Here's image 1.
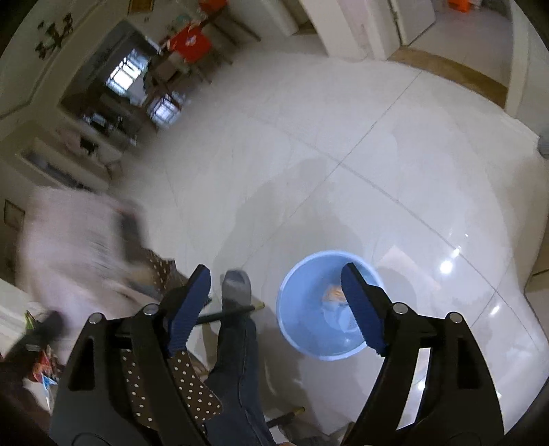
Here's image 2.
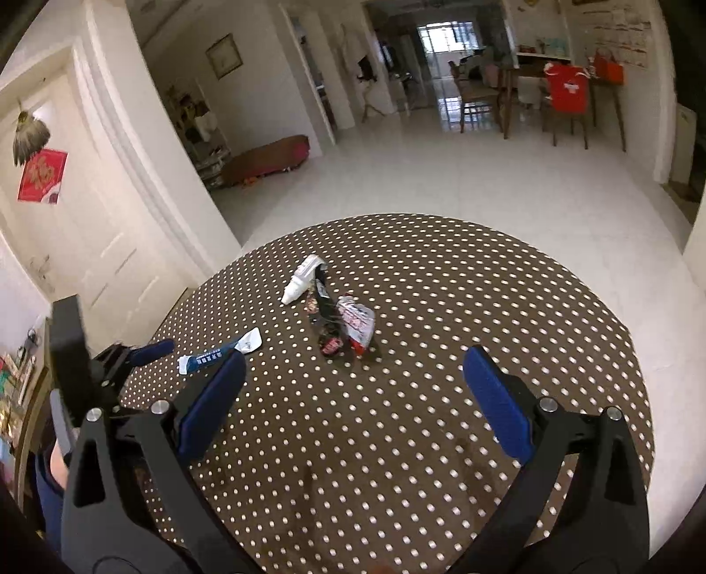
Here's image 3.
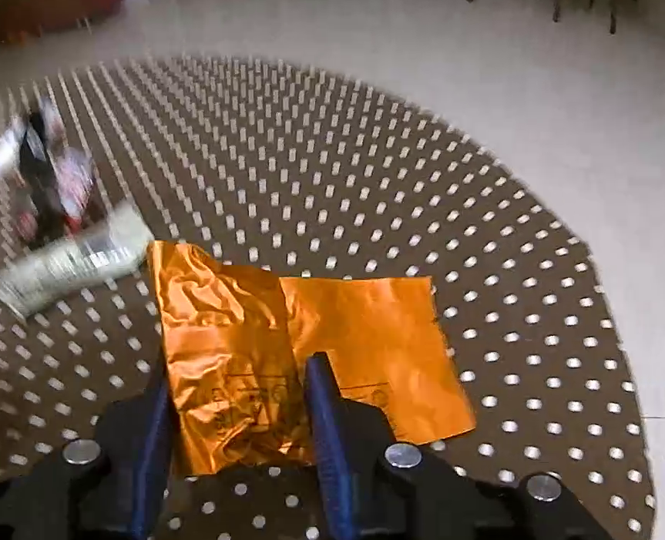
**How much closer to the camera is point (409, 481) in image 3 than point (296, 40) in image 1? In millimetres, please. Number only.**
1552

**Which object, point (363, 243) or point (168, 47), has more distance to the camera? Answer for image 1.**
point (168, 47)

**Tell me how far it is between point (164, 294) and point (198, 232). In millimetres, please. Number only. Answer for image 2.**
517

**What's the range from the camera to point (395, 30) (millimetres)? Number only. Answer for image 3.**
1961

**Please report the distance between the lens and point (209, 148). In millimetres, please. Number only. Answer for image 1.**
1417

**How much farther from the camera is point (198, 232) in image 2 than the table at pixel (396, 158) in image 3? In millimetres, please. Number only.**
1281

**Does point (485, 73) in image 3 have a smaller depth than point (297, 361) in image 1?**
nope

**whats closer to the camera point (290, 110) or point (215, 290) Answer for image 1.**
point (215, 290)

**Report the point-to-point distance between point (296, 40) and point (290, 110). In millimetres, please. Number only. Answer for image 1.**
1261

